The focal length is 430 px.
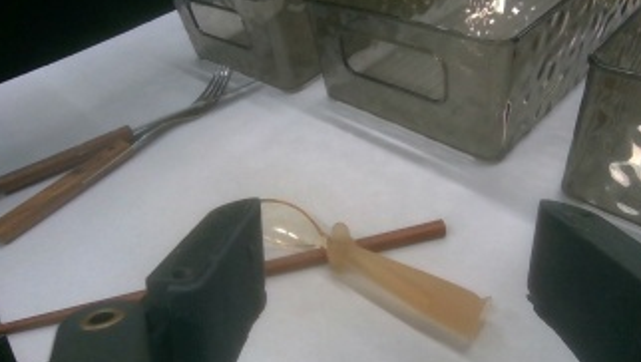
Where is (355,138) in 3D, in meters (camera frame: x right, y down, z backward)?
(0.024, -0.029, -0.293)

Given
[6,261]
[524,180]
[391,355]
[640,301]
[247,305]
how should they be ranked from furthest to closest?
[6,261] > [524,180] > [391,355] > [247,305] > [640,301]

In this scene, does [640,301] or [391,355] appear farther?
[391,355]

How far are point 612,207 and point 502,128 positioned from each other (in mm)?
68

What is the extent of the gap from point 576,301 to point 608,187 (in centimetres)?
14.3

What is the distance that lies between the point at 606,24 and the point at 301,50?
0.214 metres

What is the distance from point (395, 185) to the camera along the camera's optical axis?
0.253 m

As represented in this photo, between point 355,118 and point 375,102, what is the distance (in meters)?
0.021

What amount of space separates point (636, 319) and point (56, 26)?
26.19 inches

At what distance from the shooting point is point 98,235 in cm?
27.4

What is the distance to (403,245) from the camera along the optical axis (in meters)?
0.220

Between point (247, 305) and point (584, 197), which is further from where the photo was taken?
point (584, 197)

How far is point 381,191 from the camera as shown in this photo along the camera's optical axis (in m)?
0.252

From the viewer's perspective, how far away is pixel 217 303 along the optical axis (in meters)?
0.072

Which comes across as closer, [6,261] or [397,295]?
[397,295]

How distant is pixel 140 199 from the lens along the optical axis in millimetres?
292

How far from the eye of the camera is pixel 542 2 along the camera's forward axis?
1.268 feet

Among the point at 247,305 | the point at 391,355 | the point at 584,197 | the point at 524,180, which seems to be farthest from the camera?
the point at 524,180

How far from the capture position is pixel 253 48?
1.150 feet

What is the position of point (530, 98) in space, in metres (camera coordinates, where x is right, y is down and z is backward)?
(0.120, -0.047, -0.239)

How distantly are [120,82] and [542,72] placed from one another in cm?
37.2

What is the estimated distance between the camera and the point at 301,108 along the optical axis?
0.334m

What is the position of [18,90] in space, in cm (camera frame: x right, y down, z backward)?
(-30.0, -9.0, -46.0)
